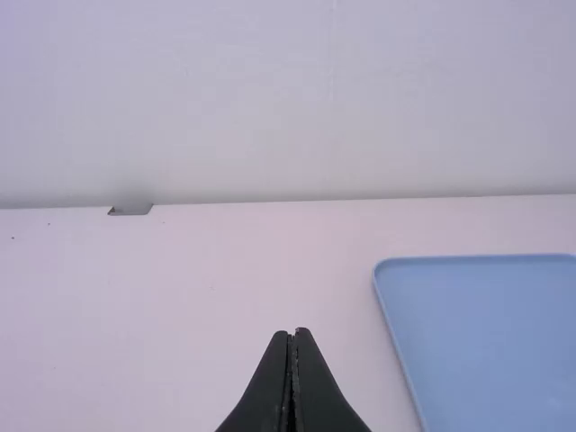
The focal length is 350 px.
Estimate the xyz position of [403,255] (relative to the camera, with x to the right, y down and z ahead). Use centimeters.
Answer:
(14.7, 4.5, 45.3)

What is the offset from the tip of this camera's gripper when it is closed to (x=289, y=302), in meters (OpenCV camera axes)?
(-0.001, 0.055, 0.287)

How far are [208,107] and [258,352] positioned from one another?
0.370 metres

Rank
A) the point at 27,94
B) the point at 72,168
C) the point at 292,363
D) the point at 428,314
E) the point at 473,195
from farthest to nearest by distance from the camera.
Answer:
the point at 473,195 > the point at 72,168 > the point at 27,94 > the point at 428,314 > the point at 292,363

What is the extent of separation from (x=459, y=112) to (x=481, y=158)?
0.094 m

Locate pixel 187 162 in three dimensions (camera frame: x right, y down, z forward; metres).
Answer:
(-0.165, -0.094, 0.573)

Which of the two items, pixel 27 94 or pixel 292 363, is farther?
pixel 27 94

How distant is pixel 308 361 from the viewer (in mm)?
73

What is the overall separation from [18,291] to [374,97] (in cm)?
53.3

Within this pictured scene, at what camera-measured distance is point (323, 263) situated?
44.1 cm

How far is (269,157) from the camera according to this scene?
574 mm

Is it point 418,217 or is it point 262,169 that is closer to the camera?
point 418,217

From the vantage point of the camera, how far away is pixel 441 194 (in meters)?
0.613

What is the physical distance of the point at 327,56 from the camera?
50.3cm

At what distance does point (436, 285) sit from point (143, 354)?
0.315m

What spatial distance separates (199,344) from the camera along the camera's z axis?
1.103 ft

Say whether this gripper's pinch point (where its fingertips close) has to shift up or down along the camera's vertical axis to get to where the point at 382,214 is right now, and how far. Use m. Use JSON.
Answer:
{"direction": "up", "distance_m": 0.043}

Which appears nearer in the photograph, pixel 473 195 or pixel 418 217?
pixel 418 217

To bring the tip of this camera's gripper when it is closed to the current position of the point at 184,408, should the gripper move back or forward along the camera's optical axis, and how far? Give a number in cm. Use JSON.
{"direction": "forward", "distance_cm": 18.8}

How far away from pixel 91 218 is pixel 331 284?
38.9 centimetres

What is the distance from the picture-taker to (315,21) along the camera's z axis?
0.482m

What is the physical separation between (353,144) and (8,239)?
526 mm

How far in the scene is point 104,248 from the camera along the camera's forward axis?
1.554 ft

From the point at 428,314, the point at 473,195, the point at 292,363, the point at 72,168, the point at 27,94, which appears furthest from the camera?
the point at 473,195

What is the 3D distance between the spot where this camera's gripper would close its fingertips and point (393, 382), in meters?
0.246

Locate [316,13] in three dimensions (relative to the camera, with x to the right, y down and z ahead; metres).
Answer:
(0.037, -0.282, 0.477)

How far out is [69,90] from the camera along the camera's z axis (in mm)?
516
